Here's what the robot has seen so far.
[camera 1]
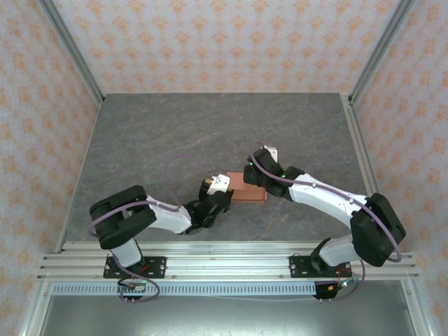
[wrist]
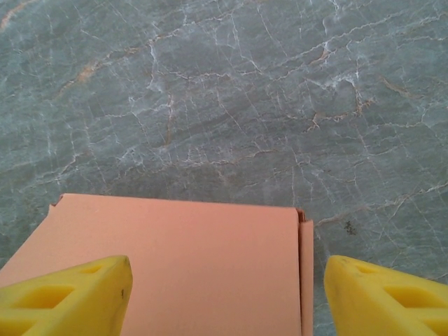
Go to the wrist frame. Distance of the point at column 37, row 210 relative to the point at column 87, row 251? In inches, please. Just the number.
4.3
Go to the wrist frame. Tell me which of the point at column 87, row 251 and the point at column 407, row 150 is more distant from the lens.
point at column 407, row 150
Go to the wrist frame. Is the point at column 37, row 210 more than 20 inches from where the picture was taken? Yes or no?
No.
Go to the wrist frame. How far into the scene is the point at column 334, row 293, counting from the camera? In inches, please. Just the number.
3.4
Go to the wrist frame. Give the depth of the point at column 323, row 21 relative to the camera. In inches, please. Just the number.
8.1
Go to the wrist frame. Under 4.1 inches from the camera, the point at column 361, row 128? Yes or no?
No.
